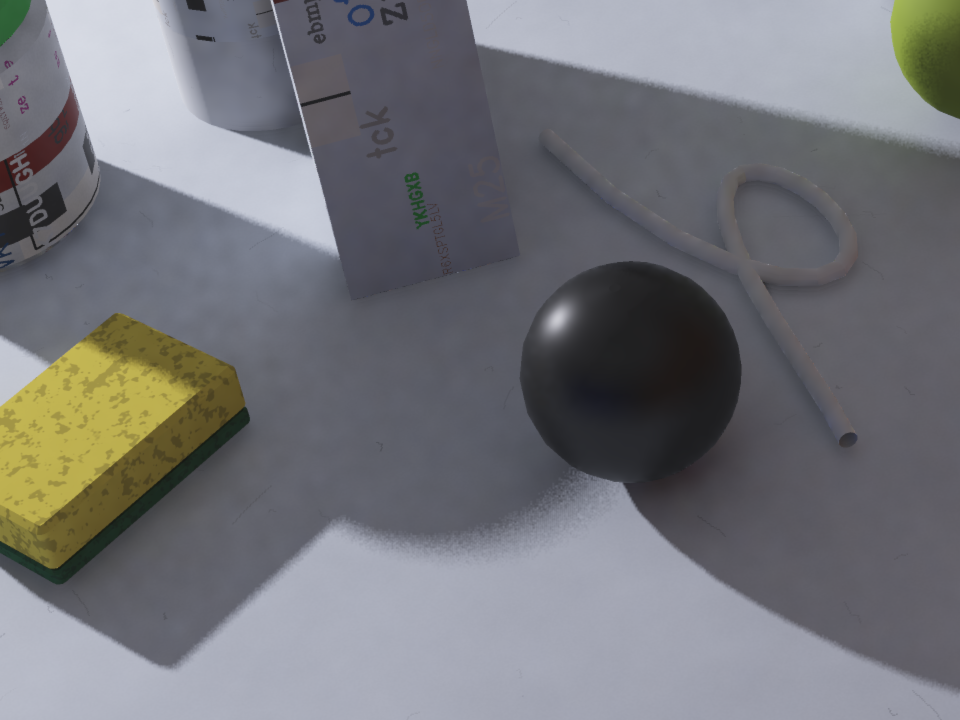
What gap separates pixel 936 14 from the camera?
0.969 meters

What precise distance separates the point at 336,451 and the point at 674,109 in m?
0.194

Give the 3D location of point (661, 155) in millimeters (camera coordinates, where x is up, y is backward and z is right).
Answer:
(71, -1024, 63)

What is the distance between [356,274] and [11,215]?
4.99 inches

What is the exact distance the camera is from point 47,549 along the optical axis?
0.902 metres

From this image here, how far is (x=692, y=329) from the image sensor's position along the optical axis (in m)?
0.866

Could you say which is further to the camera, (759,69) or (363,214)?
(759,69)

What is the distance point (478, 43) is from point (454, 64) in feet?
0.506

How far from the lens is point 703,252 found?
973 mm

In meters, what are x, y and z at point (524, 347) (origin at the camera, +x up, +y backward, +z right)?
(0.004, -0.887, 0.013)

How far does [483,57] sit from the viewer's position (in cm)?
108.6

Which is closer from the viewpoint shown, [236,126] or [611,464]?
[611,464]

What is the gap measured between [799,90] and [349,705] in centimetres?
30.7

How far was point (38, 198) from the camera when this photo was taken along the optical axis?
1.022 m

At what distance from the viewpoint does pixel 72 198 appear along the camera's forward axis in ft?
3.399

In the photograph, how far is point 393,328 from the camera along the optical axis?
979 mm

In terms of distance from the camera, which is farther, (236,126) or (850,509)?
(236,126)
